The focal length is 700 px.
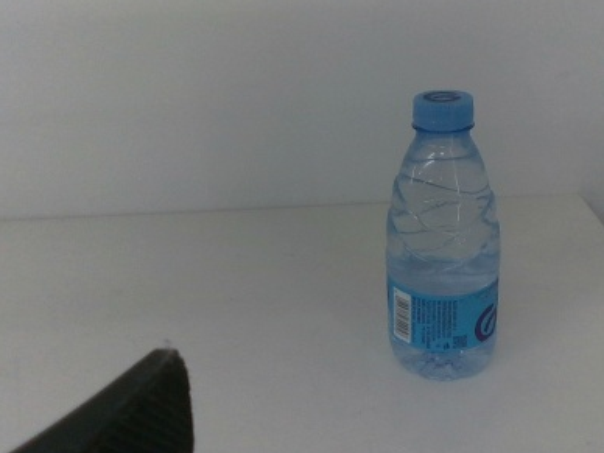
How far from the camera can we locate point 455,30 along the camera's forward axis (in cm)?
57.5

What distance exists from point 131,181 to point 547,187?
381mm

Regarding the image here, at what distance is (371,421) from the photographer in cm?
39.7

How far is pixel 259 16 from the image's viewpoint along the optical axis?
1.901 ft

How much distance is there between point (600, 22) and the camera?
0.564 metres

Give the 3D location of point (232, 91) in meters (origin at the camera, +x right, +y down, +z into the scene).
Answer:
(-0.059, -0.116, 0.611)

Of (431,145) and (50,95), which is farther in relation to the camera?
(50,95)

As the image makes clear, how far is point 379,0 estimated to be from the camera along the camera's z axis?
56.8cm

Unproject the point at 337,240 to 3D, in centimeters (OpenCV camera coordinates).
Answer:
(3.0, 1.2, 59.6)

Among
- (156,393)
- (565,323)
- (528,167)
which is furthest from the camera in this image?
(528,167)

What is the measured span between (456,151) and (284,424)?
0.180 m

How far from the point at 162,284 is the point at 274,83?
0.194 metres

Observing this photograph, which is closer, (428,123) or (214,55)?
(428,123)

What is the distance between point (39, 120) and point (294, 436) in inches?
15.30

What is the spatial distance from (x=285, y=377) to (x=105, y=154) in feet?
1.009

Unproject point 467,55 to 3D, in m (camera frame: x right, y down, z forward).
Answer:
(0.140, -0.145, 0.584)

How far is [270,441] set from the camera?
0.390 m

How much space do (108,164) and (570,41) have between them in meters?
0.417

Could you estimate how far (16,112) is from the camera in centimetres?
63.2

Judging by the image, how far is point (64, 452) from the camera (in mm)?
85

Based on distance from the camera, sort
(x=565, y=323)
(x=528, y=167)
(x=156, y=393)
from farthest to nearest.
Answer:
1. (x=528, y=167)
2. (x=565, y=323)
3. (x=156, y=393)

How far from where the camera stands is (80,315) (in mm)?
514

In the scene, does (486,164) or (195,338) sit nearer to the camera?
(195,338)
